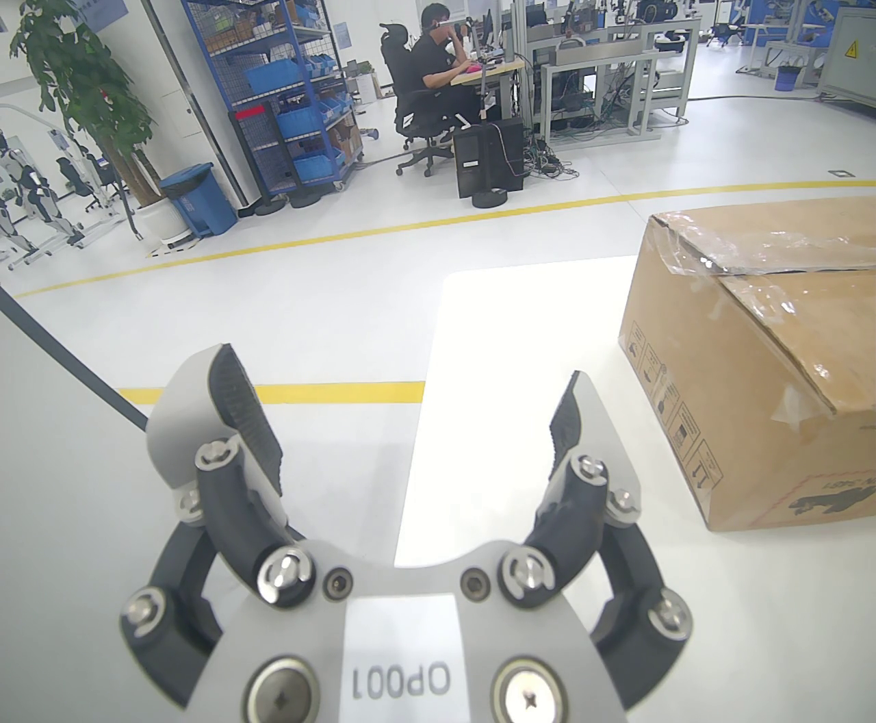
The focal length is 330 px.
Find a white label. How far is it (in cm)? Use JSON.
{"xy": [402, 671], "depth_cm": 4.9}
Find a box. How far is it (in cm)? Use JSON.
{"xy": [749, 327], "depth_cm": 19.3}
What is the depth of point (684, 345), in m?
0.266
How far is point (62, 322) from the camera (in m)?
2.341
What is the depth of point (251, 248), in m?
2.555
